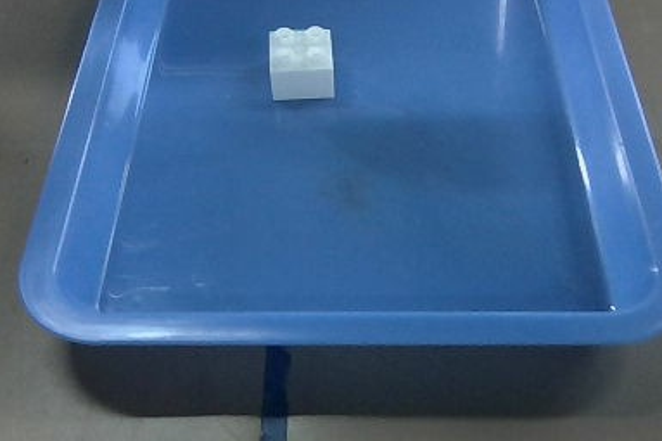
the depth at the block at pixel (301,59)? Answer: About 405 mm
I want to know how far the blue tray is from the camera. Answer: About 376 mm
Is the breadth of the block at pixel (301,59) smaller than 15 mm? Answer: No
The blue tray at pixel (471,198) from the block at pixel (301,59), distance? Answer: About 113 mm
